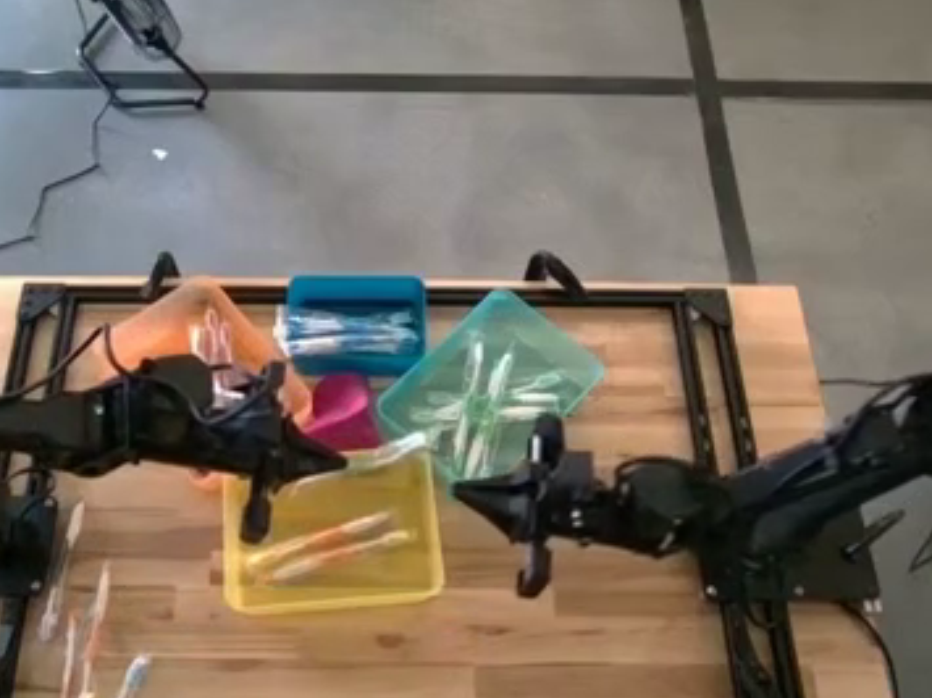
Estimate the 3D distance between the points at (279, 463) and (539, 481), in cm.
25.8
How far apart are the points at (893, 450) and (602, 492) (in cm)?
24.7
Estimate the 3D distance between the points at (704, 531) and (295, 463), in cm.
40.5
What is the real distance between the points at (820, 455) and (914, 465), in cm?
7.1
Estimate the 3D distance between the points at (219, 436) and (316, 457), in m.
0.107
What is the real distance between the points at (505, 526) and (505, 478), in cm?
4.9
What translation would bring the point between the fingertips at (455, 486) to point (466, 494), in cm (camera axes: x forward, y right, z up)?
-0.8, 1.0, -0.7
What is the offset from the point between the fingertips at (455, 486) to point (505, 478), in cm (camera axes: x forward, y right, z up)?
-0.4, 4.9, 0.8
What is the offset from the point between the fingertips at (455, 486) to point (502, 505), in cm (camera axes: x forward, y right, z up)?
-2.0, 4.4, -1.7
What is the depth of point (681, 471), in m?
0.757
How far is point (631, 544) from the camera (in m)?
0.821
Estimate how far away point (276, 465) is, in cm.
81.4
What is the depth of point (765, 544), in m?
0.900
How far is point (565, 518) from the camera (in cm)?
80.1
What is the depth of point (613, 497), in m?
0.822
